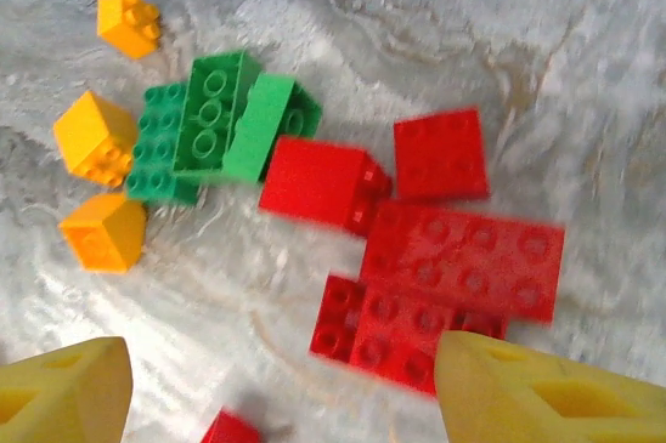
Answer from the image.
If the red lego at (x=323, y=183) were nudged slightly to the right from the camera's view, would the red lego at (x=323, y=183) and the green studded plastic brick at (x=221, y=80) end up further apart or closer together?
further apart
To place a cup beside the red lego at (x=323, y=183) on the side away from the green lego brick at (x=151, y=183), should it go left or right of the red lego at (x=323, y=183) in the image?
right
